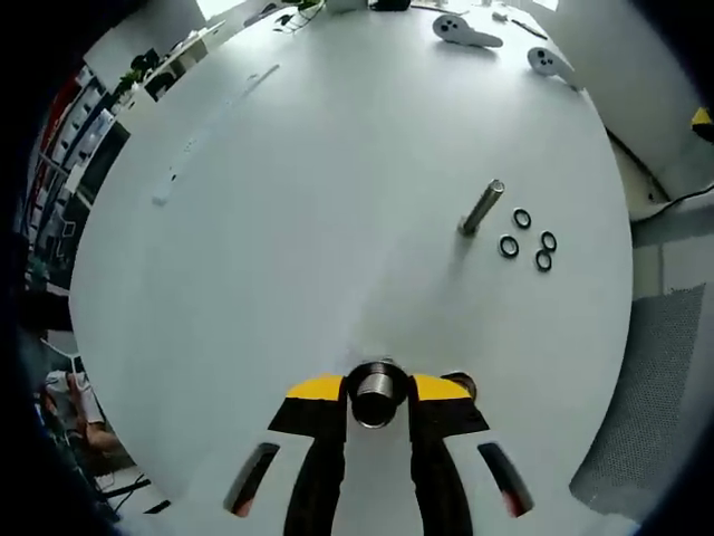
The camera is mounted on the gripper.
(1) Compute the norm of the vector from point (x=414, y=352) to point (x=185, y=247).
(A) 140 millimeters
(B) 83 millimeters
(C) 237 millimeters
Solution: (C)
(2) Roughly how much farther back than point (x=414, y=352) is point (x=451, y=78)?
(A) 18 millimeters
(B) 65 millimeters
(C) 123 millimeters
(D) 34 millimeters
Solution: (B)
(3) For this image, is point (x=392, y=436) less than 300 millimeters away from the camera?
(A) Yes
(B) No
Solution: (A)
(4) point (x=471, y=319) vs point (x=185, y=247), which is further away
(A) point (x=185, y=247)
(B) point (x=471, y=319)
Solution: (A)
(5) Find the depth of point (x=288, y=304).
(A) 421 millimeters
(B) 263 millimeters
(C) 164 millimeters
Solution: (C)
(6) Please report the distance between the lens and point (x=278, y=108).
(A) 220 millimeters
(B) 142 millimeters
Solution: (A)
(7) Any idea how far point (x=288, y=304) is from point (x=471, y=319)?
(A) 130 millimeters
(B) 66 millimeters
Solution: (A)
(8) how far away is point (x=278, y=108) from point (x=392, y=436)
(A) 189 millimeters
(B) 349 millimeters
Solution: (B)
